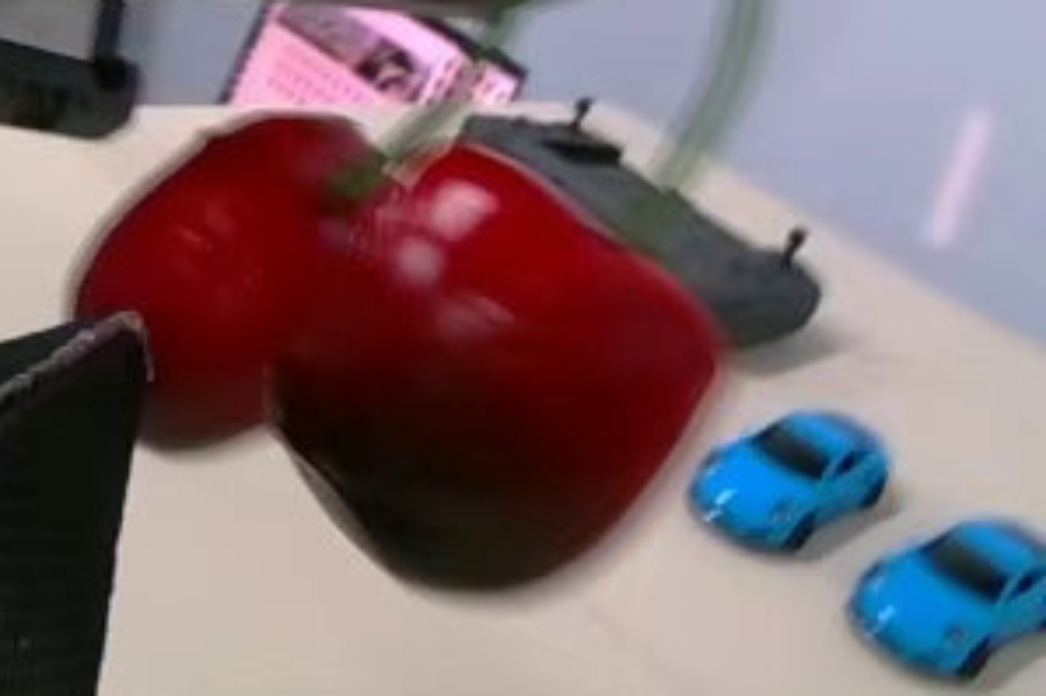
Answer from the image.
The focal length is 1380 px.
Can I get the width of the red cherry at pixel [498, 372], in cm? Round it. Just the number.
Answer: 3
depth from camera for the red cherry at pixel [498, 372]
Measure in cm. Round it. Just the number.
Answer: 9
